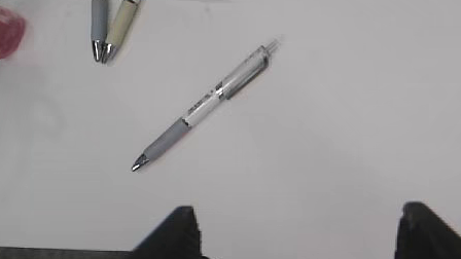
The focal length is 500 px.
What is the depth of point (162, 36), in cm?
41.1
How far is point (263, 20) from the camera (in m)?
0.405
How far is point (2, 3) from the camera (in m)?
0.428
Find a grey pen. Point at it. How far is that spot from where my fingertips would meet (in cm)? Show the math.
Where the fingertips would meet: pixel (294, 218), depth ≈ 12.1 cm
Grey pen: pixel (257, 63), depth ≈ 39.0 cm
Forward = object depth - fingertip depth = 39.0 - 12.1 = 26.9 cm
Right of the fingertips ≈ -3.1 cm
Down from the fingertips ≈ -6.4 cm
Distance = sqrt(forward^2 + right^2 + down^2) = sqrt(26.9^2 + (-3.1)^2 + (-6.4)^2) = 27.8 cm
